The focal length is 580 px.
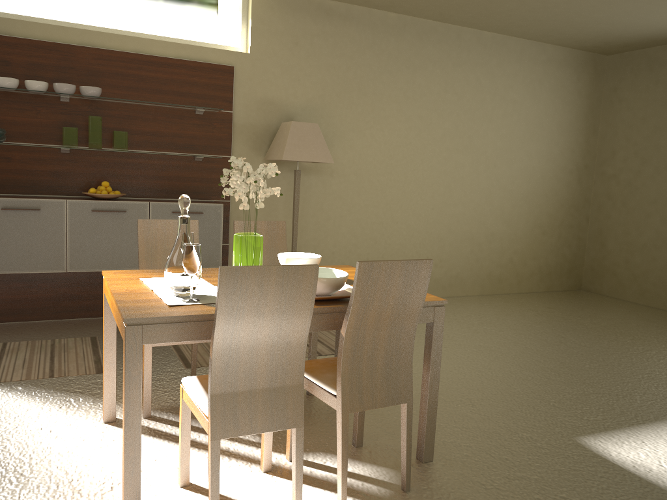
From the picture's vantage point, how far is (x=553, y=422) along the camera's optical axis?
3.30 metres

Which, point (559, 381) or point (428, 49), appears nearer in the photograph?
point (559, 381)

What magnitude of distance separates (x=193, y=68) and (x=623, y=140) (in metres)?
5.17

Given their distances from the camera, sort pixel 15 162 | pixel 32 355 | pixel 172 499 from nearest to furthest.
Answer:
1. pixel 172 499
2. pixel 32 355
3. pixel 15 162

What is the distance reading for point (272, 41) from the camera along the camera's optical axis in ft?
17.6

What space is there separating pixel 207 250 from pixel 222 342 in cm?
308

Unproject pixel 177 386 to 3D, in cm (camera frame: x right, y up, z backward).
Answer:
(-96, -84, -354)

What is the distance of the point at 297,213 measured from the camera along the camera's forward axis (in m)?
5.35

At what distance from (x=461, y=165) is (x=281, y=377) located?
4.87 meters

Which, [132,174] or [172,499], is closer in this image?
[172,499]

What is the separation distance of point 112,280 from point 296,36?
3572mm

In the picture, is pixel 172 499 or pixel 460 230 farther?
pixel 460 230

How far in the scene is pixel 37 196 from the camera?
456 centimetres

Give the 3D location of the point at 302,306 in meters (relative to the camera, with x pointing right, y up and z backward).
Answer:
(-0.11, -0.20, -2.06)

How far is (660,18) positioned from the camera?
5.57 m

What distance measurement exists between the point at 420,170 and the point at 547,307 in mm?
2079

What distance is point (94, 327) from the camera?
4.71 metres

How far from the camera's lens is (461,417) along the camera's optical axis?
330 centimetres

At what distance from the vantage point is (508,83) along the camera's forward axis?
21.7 ft

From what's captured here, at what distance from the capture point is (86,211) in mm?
4516

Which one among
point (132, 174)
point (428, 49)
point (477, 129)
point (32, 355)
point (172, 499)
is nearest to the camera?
point (172, 499)

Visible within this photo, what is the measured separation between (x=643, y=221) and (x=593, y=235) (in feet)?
2.36

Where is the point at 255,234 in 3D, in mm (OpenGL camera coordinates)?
(-373, 76, -2744)
